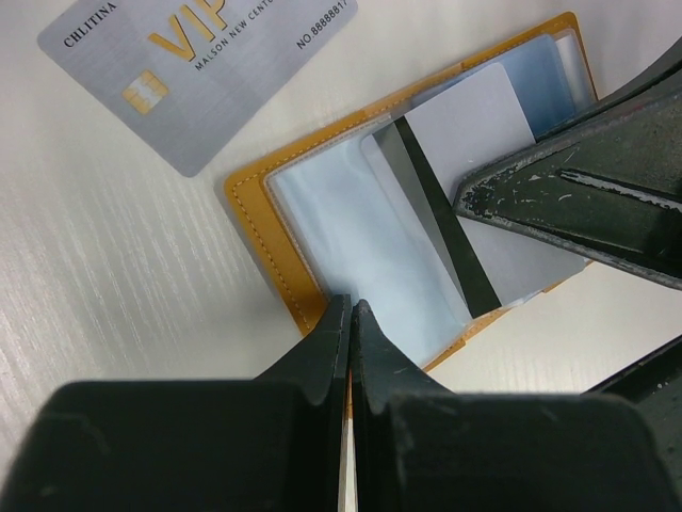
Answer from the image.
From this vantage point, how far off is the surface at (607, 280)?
About 21.2cm.
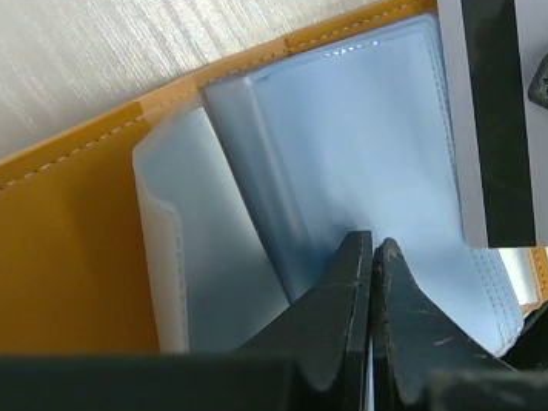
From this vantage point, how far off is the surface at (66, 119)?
About 12.6cm.
